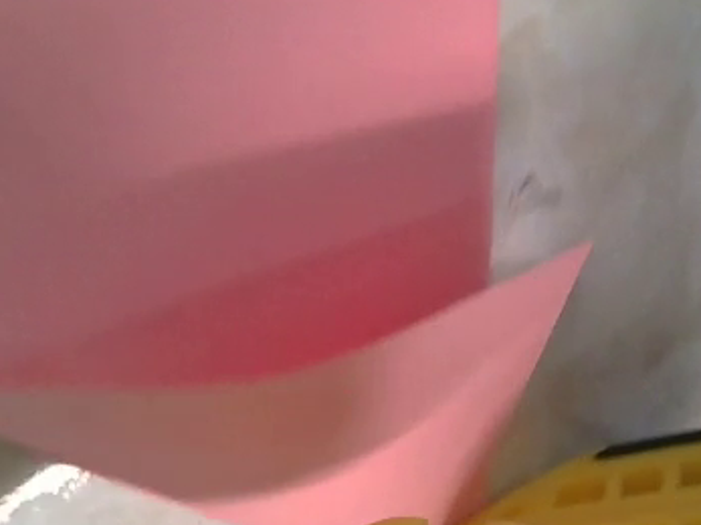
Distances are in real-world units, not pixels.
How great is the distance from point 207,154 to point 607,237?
0.09m

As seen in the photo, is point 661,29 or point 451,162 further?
point 661,29

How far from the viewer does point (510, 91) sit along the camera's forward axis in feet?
0.44

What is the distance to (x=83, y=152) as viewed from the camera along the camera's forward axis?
0.10 meters

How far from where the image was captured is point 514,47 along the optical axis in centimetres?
13.4

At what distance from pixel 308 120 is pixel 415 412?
0.06 meters

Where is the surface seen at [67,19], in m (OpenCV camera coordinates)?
(-0.032, -0.027, 0.094)

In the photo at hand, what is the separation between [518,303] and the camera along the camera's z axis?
149 mm

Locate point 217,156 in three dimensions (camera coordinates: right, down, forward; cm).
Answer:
(-1.7, -1.4, 10.8)

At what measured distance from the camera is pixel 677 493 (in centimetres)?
12.6

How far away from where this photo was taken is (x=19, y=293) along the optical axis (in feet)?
0.32

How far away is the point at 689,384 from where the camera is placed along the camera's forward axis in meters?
0.20

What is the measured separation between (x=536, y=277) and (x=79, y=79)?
0.09m

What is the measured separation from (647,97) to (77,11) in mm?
111

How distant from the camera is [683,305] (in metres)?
0.18

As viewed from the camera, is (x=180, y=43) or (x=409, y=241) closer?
(x=180, y=43)

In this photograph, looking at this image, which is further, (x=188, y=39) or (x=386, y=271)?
(x=386, y=271)

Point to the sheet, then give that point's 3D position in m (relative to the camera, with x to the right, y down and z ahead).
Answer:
(182,79), at (-0.021, -0.023, 0.103)
